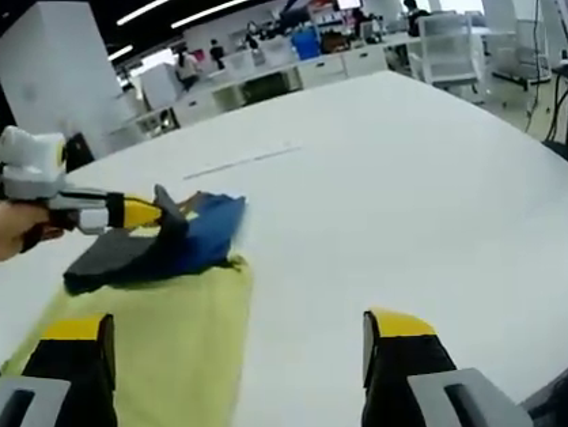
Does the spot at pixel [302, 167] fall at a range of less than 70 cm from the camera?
Yep
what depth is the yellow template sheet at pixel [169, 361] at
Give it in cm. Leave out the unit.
23.9
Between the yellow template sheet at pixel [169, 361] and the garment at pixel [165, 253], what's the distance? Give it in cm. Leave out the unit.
18.4
